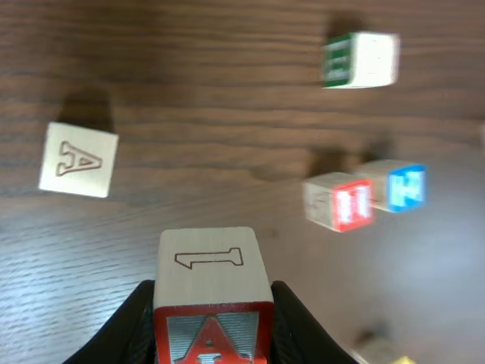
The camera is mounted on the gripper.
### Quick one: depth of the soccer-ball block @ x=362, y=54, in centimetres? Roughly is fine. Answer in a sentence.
The depth of the soccer-ball block @ x=362, y=54 is 19 cm.

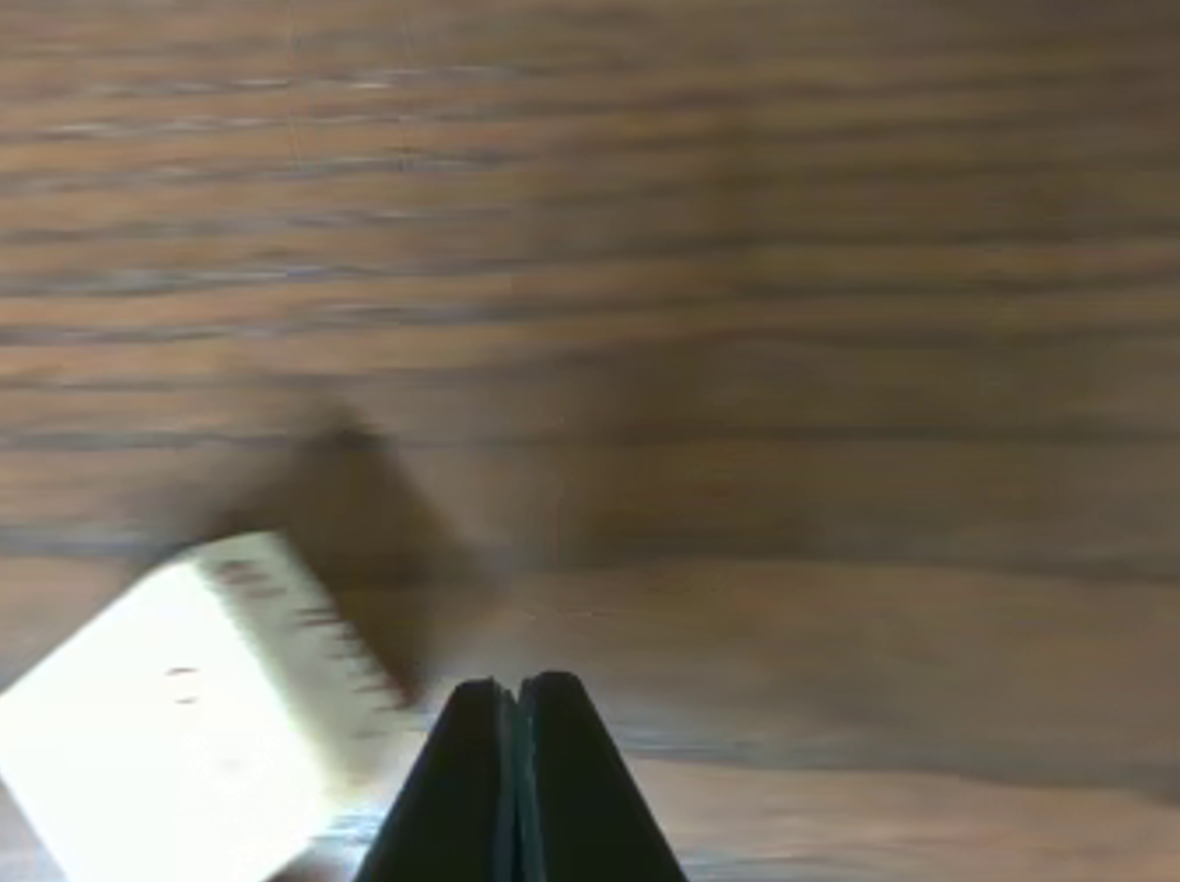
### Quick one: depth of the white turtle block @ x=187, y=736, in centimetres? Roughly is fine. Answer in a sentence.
The depth of the white turtle block @ x=187, y=736 is 11 cm.

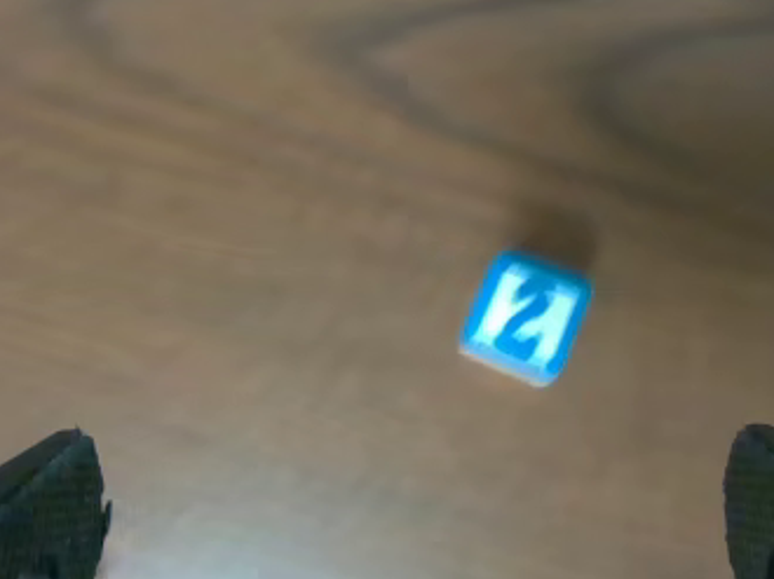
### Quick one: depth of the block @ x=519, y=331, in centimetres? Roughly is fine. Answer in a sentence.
The depth of the block @ x=519, y=331 is 22 cm.

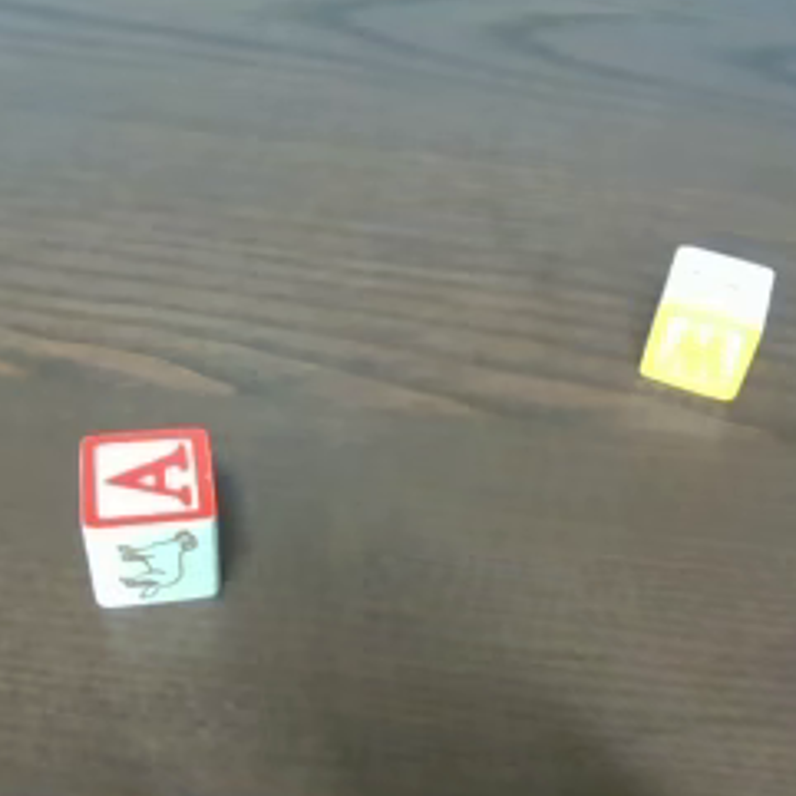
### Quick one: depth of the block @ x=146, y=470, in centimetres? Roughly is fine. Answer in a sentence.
The depth of the block @ x=146, y=470 is 25 cm.

